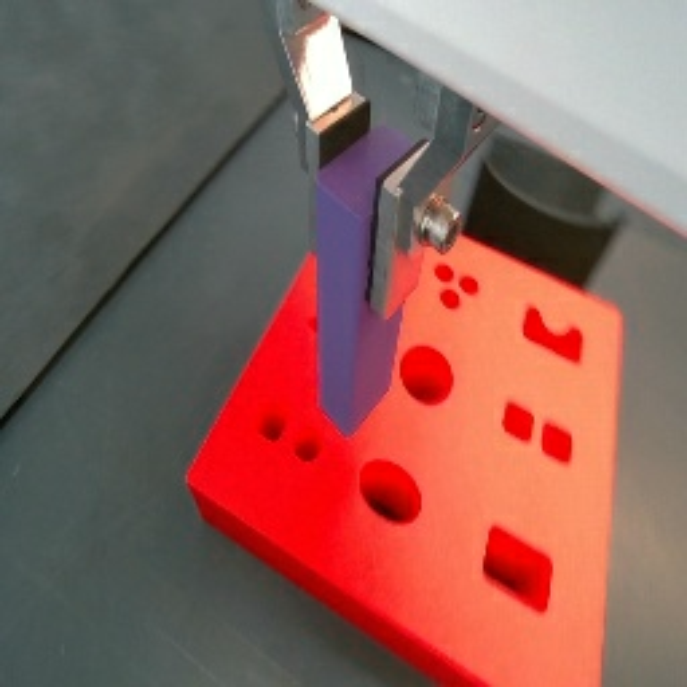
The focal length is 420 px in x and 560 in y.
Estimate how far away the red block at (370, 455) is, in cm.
25.5
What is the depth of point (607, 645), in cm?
25.8
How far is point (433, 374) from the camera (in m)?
0.302
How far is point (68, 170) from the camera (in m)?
0.334
